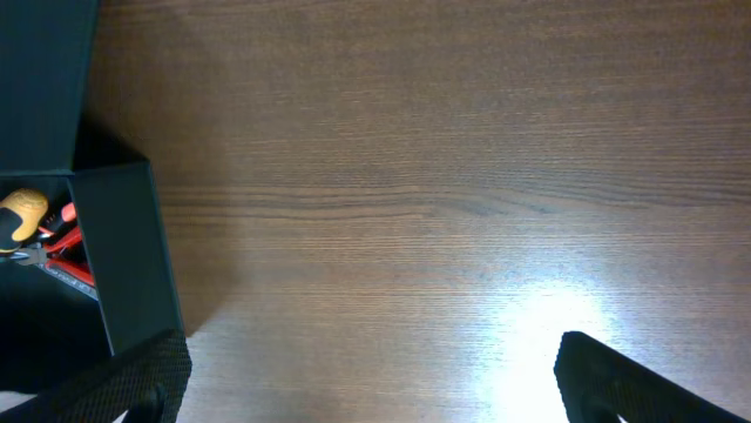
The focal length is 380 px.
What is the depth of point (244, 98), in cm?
31.3
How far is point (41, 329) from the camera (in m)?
0.39
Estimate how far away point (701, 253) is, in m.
0.31
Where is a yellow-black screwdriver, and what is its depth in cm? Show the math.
Pixel: (25, 205)
Edges: (24, 188), (24, 240)
Size in the image = 240 - 188 = 52 px
True size: about 4.6 cm
Depth = focal length * true size / size in the image = 380 * 4.6 / 52 = 33.6 cm
